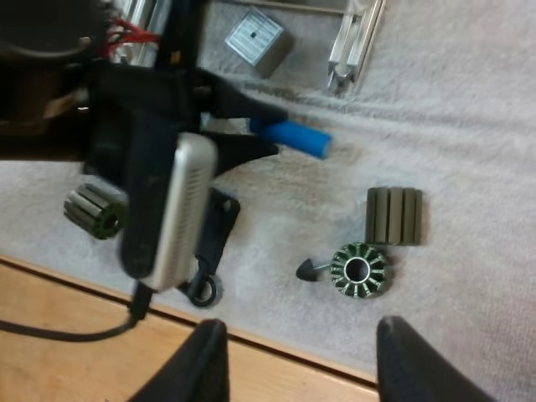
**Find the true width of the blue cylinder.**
1.7 cm

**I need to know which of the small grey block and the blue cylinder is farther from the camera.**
The small grey block

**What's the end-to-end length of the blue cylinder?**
6.2 cm

